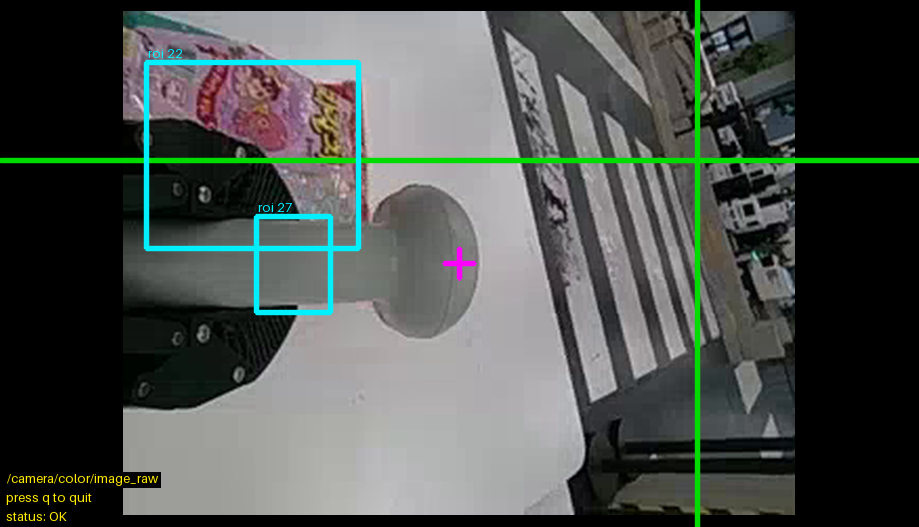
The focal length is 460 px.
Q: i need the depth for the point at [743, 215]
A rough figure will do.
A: ~8138 millimetres
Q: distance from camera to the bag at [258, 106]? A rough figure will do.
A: ~302 millimetres
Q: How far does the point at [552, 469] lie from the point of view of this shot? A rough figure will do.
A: ~550 millimetres
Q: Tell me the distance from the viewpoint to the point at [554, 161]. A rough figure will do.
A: ~2922 millimetres
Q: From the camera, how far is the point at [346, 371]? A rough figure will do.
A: ~357 millimetres
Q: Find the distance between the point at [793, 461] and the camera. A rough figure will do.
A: ~1793 millimetres
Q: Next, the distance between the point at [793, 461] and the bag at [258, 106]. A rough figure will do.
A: ~2230 millimetres
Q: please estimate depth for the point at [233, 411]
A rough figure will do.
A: ~284 millimetres
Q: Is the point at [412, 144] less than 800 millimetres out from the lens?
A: yes
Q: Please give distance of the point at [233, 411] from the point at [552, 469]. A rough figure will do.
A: ~399 millimetres
